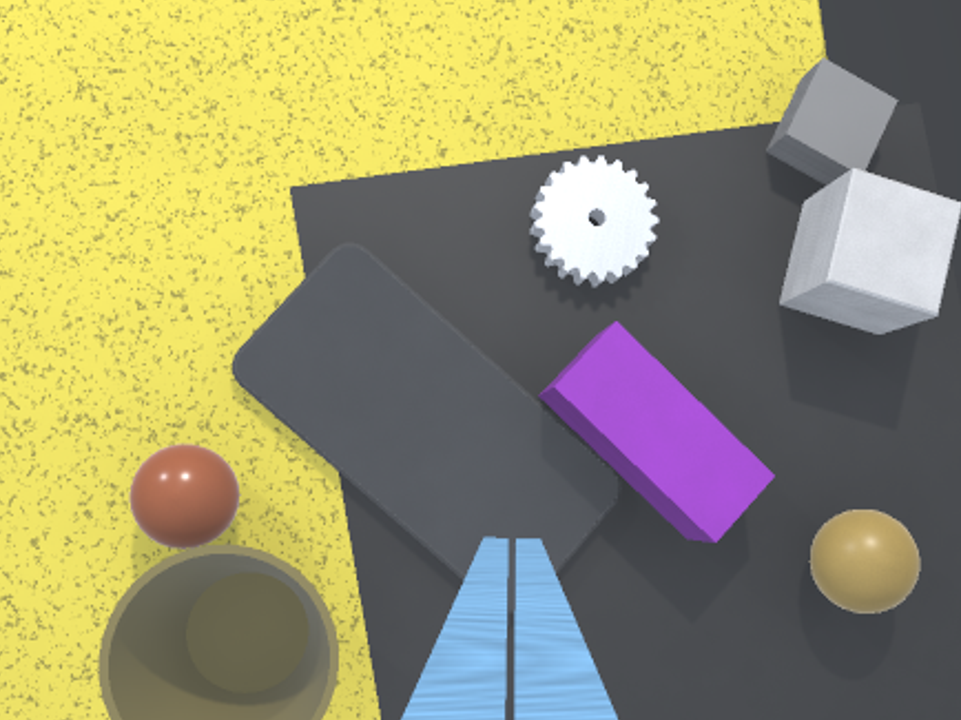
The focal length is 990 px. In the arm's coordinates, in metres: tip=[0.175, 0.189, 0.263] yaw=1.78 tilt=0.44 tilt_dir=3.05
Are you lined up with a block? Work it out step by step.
Block: pixel (656, 435)
Going straight down, the gripper lands at: (423, 528)
Error right in the image: about 0.089 m
Error up in the image: about 0.037 m
Image right, in the arm's axes = (cos(yaw), sin(yaw)) = (cos(1.78), sin(1.78)) = (-0.208, 0.978)
Image up, in the arm's axes = (-sin(yaw), cos(yaw)) = (-0.978, -0.208)
Move = error right * image right + error up * image up = 0.089 * (-0.208, 0.978) + 0.037 * (-0.978, -0.208) = (-0.055, 0.079) m
Target = tip + move = (0.175, 0.189) + (-0.055, 0.079) = (0.120, 0.268) m
Length of the move = sqrt((-0.055)^2 + 0.079^2) = 0.096 m
Lined up (within 0.02 m)? 0.096 >= 0.02, so no
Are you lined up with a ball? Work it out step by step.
Ball: pixel (184, 497)
Going straight down, the gripper lands at: (423, 528)
Error right in the image: about -0.087 m
Error up in the image: about 0.012 m
Image right, in the arm's axes = (cos(yaw), sin(yaw)) = (cos(1.78), sin(1.78)) = (-0.208, 0.978)
Image up, in the arm's axes = (-sin(yaw), cos(yaw)) = (-0.978, -0.208)
Move = error right * image right + error up * image up = -0.087 * (-0.208, 0.978) + 0.012 * (-0.978, -0.208) = (0.006, -0.088) m
Target = tip + move = (0.175, 0.189) + (0.006, -0.088) = (0.181, 0.101) m
Length of the move = sqrt(0.006^2 + (-0.088)^2) = 0.088 m
Lined up (within 0.02 m)? 0.088 >= 0.02, so no
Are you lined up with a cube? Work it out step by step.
Cube: pixel (871, 253)
Going straight down, the gripper lands at: (423, 528)
Error right in the image: about 0.173 m
Error up in the image: about 0.111 m
Image right, in the arm's axes = (cos(yaw), sin(yaw)) = (cos(1.78), sin(1.78)) = (-0.208, 0.978)
Image up, in the arm's axes = (-sin(yaw), cos(yaw)) = (-0.978, -0.208)
Move = error right * image right + error up * image up = 0.173 * (-0.208, 0.978) + 0.111 * (-0.978, -0.208) = (-0.145, 0.146) m
Target = tip + move = (0.175, 0.189) + (-0.145, 0.146) = (0.030, 0.335) m
Length of the move = sqrt((-0.145)^2 + 0.146^2) = 0.206 m
Lined up (within 0.02 m)? 0.206 >= 0.02, so no
